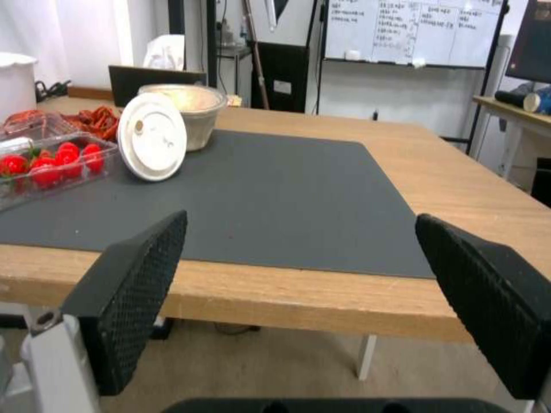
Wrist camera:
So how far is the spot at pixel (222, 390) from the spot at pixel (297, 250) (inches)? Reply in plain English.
The straight-line distance between the spot at pixel (222, 390) and the spot at pixel (297, 250) is 34.1 in.
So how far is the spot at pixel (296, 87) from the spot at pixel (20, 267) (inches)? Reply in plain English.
The straight-line distance between the spot at pixel (296, 87) and the spot at pixel (20, 267) is 103.7 in.
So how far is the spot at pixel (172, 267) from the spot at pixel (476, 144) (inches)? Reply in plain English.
The straight-line distance between the spot at pixel (172, 267) and the spot at pixel (476, 144) is 128.2 in.
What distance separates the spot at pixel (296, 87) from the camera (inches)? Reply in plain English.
The camera is separated from the spot at pixel (296, 87) by 105.1 in.
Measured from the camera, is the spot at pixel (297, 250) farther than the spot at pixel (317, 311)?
Yes.
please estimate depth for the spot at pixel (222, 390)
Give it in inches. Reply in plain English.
The picture puts the spot at pixel (222, 390) at a depth of 38.7 in.
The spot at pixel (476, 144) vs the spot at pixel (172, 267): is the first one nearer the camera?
No.
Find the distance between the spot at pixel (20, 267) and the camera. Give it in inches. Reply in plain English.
The picture puts the spot at pixel (20, 267) at a depth of 9.3 in.
